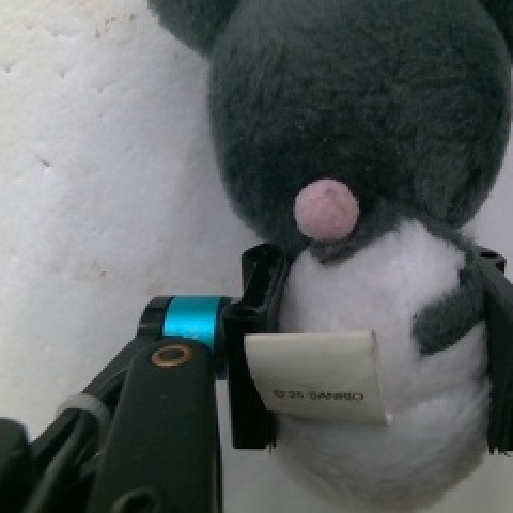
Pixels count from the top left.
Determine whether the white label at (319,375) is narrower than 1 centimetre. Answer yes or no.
no
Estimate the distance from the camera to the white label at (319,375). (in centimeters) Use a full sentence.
The depth at the white label at (319,375) is 7.3 centimetres.
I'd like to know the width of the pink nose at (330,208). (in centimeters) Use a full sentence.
The pink nose at (330,208) has a width of 1.0 centimetres.
